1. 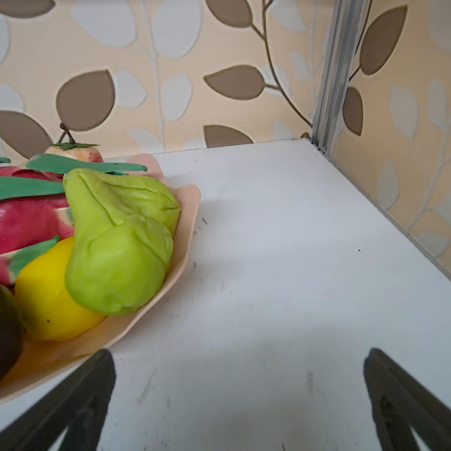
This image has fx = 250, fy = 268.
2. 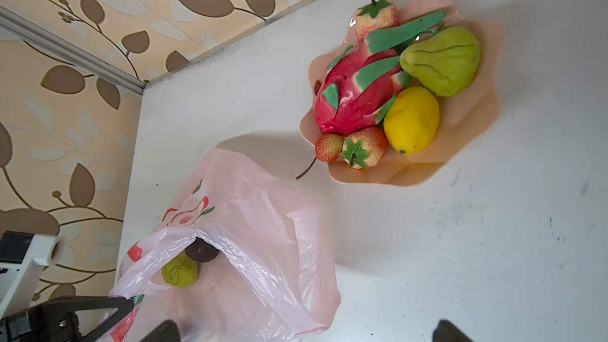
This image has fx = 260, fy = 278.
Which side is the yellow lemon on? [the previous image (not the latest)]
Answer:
Left
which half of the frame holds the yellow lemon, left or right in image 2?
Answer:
Right
